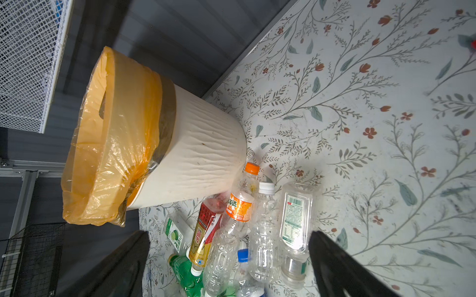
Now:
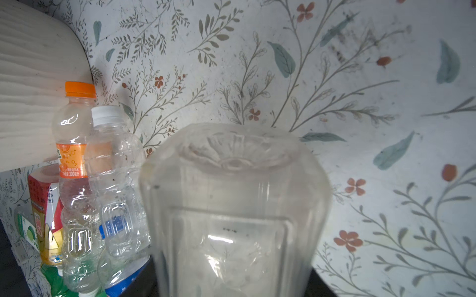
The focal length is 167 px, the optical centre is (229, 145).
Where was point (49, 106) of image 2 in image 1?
[229, 170]
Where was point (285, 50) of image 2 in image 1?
[409, 189]
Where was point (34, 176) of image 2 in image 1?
[206, 205]
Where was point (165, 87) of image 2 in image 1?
[304, 177]
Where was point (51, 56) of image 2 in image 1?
[236, 144]
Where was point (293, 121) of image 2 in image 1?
[412, 236]
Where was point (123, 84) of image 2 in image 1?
[270, 165]
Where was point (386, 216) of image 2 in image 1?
out of view
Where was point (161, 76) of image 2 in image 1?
[302, 171]
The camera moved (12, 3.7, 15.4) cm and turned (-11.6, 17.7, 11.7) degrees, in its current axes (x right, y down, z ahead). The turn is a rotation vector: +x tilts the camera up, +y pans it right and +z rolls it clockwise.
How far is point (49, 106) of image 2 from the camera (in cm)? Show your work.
In image 1: (229, 170)
Lens distortion: small
Corrected for the turn = (229, 170) rotated by (11.6, -17.7, -11.7) degrees = (178, 141)
Disparity in x = 178 − 49 = 129 px
Pixels from centre = 178 − 229 = -51 px
Depth = (focal length × move right − pixels from centre × move ahead) / disparity = (167 × 12 − (-51) × 15.4) / 129 = (2004 − (-785.4)) / 129 = 2789.4 / 129 = 21.6 cm
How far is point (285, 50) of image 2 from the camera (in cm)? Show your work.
In image 1: (409, 189)
Lens distortion: small, but non-square pixels can throw off triangulation
Estimated depth ≈ 14.5 cm
